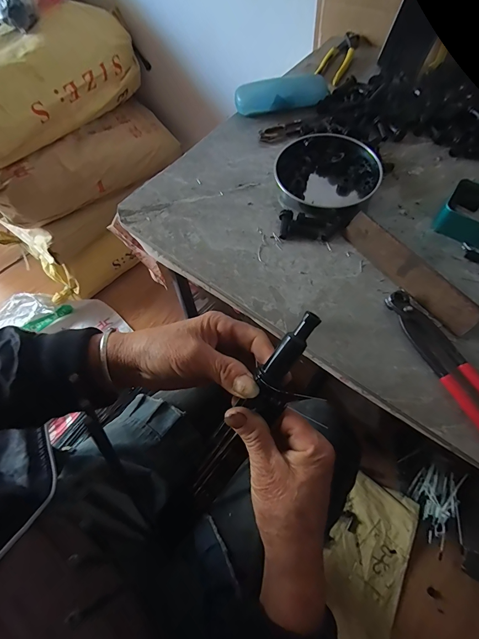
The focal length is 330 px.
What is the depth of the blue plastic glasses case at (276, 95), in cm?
53.9
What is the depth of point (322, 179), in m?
0.443
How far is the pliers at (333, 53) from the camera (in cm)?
61.0
